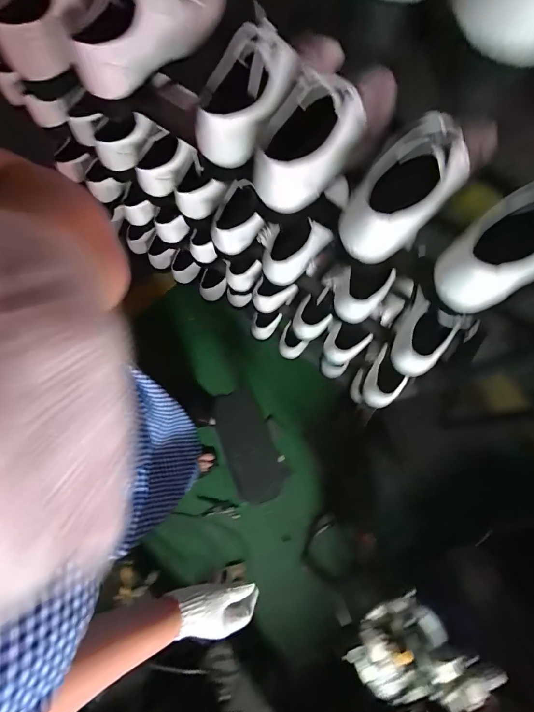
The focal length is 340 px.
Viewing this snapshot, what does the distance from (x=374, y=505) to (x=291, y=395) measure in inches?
22.80

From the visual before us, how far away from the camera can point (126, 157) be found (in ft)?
2.399

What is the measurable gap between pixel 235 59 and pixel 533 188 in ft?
1.247

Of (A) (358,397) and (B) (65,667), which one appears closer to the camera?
(B) (65,667)

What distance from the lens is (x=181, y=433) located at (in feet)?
2.346

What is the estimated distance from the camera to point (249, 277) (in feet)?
2.885

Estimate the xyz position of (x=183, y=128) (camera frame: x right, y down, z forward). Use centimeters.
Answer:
(-14.1, -38.4, 57.3)

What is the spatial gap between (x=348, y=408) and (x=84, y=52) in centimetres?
112.3

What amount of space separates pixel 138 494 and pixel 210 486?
2.829 feet

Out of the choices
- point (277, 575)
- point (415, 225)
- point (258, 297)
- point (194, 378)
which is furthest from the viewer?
point (277, 575)

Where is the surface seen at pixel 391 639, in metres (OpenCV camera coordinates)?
(0.250, 0.569, 0.680)

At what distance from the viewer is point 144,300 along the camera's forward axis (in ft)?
4.834

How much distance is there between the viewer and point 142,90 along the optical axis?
496mm

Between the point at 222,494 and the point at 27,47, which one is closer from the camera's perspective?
the point at 27,47

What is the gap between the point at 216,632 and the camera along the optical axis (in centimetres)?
49.8

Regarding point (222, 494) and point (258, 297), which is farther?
point (222, 494)

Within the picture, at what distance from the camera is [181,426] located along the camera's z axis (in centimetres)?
71.1

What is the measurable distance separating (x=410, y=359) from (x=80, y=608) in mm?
532

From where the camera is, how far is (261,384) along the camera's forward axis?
1.259 meters

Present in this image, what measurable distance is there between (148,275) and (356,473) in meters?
1.203

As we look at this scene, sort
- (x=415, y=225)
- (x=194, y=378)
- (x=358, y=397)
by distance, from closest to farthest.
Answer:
(x=415, y=225) → (x=358, y=397) → (x=194, y=378)

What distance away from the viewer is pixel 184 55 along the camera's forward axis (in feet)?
1.749

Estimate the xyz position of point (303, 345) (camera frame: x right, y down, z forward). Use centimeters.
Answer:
(11.7, -3.5, 108.7)
